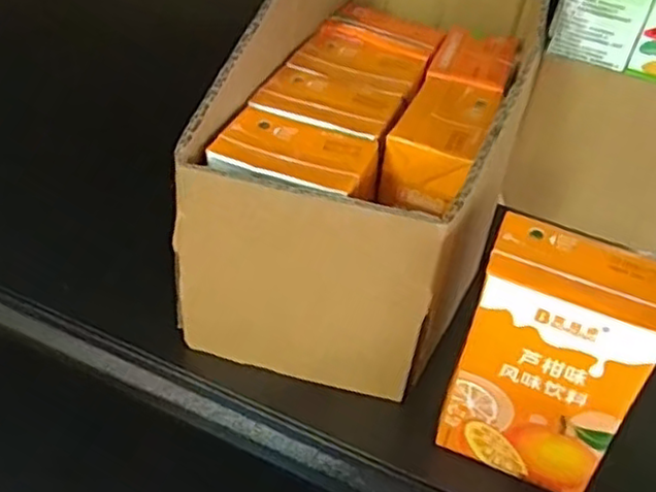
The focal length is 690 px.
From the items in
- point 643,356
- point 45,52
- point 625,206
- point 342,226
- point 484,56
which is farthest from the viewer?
point 45,52

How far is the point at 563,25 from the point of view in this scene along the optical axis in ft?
1.179

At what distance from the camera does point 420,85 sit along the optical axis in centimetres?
34.0

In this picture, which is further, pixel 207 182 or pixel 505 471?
pixel 505 471

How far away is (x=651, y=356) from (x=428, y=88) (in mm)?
164

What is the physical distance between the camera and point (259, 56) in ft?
1.038

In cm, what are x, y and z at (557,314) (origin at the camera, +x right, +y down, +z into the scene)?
(8.0, 2.3, 24.4)

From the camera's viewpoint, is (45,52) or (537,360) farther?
(45,52)

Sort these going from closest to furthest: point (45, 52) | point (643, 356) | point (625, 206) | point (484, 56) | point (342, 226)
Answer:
1. point (643, 356)
2. point (342, 226)
3. point (484, 56)
4. point (625, 206)
5. point (45, 52)

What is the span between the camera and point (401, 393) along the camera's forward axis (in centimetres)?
32.7

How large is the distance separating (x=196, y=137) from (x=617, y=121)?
0.238 metres

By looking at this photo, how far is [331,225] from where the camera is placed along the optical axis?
0.270 meters

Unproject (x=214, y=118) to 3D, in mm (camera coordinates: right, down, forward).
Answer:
(-48, -55, 292)

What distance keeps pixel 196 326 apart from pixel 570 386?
0.167 meters

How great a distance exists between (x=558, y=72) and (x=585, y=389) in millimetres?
191

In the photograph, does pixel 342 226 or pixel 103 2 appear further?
pixel 103 2

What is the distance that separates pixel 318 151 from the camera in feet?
0.963

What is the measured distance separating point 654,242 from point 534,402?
0.648ft

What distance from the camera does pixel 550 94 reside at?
0.381 metres

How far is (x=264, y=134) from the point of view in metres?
0.299

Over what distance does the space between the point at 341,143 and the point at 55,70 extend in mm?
697

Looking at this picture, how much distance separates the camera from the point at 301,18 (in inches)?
13.78

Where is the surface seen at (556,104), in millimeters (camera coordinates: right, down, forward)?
(130, -80, 384)
